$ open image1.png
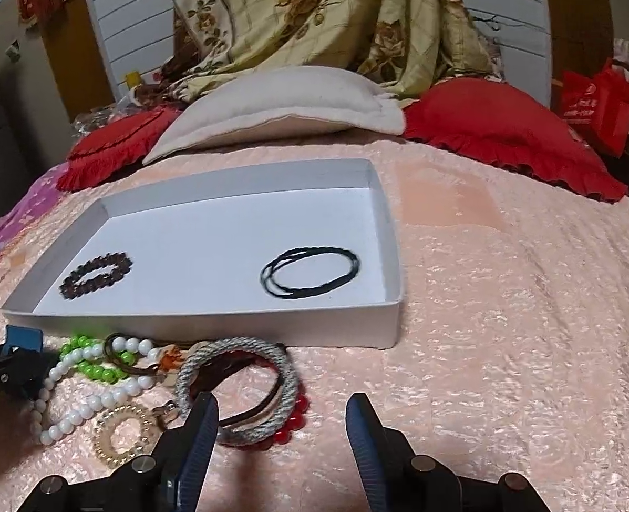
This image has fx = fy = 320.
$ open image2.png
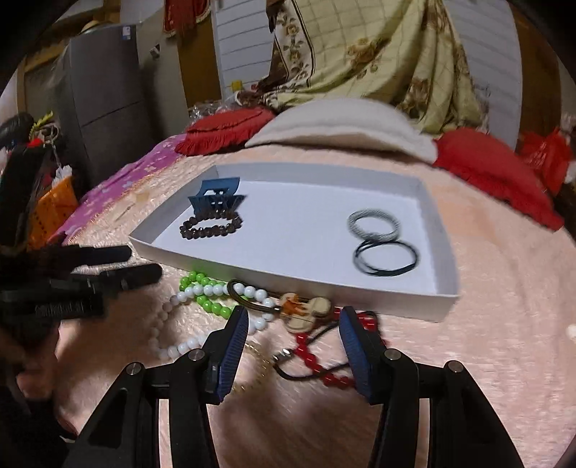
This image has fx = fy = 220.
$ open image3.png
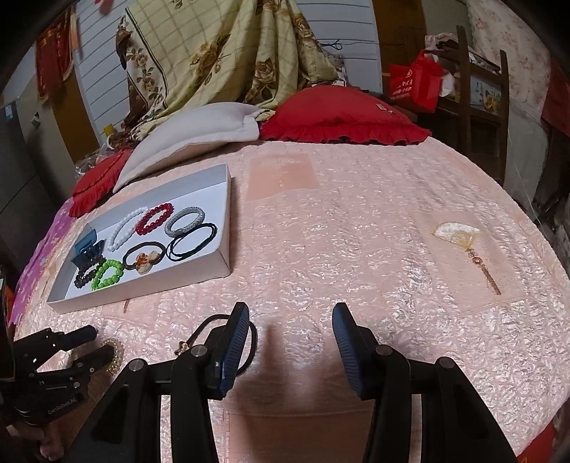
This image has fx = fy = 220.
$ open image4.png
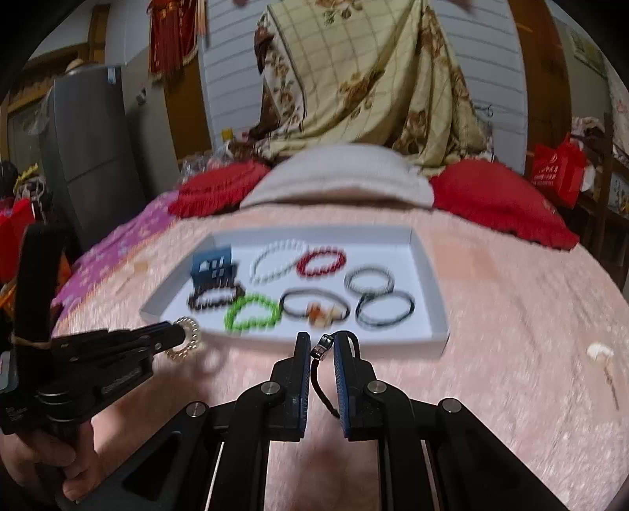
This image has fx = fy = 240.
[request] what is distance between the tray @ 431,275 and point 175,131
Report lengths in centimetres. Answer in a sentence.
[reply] The tray @ 431,275 and point 175,131 sit about 169.2 centimeters from each other.
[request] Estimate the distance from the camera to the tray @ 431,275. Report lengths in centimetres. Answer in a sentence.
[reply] In camera coordinates, the tray @ 431,275 has a depth of 24.4 centimeters.
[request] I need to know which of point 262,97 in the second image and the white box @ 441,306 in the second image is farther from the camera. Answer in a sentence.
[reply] Checking point 262,97 in the second image against the white box @ 441,306 in the second image, the farther from the camera turns out to be point 262,97 in the second image.
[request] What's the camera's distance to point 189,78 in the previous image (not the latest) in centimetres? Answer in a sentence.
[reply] From the lens, point 189,78 in the previous image (not the latest) is about 69.3 centimeters away.
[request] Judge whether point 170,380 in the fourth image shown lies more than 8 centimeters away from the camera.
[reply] yes
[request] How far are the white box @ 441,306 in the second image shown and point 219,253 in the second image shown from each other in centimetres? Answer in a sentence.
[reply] Between the white box @ 441,306 in the second image shown and point 219,253 in the second image shown, the distance is 20.9 centimeters.
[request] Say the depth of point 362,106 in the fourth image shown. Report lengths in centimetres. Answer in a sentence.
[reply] The estimated depth of point 362,106 in the fourth image shown from the camera is 79.7 centimeters.
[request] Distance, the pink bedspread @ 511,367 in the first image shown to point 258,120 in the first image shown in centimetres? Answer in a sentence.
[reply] As the crow flies, the pink bedspread @ 511,367 in the first image shown to point 258,120 in the first image shown is 44.2 centimeters.
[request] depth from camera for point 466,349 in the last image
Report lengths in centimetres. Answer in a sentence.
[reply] From where the picture was taken, point 466,349 in the last image is about 19.0 centimeters away.
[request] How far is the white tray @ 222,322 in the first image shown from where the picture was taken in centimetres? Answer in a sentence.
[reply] The white tray @ 222,322 in the first image shown lies at roughly 16.2 centimeters from the camera.
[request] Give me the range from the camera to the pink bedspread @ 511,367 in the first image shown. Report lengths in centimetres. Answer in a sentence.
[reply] In camera coordinates, the pink bedspread @ 511,367 in the first image shown has a depth of 14.9 centimeters.
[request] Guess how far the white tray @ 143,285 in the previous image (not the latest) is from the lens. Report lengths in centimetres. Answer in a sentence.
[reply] The photo places the white tray @ 143,285 in the previous image (not the latest) at a depth of 18.9 centimeters.
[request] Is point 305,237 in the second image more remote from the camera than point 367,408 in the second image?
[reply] yes
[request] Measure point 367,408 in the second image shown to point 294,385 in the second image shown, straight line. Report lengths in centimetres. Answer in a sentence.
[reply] The segment joining point 367,408 in the second image shown and point 294,385 in the second image shown has a length of 5.0 centimeters.
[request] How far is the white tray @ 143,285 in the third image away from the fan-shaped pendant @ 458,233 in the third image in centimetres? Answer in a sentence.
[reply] Measured point to point, the white tray @ 143,285 in the third image and the fan-shaped pendant @ 458,233 in the third image are 34.3 centimeters apart.
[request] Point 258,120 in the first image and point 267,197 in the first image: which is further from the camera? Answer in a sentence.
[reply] Comparing point 258,120 in the first image with point 267,197 in the first image, the object at greater depth is point 258,120 in the first image.
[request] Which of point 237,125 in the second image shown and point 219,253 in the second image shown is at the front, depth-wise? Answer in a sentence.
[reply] Between point 237,125 in the second image shown and point 219,253 in the second image shown, the lens is nearest to point 219,253 in the second image shown.
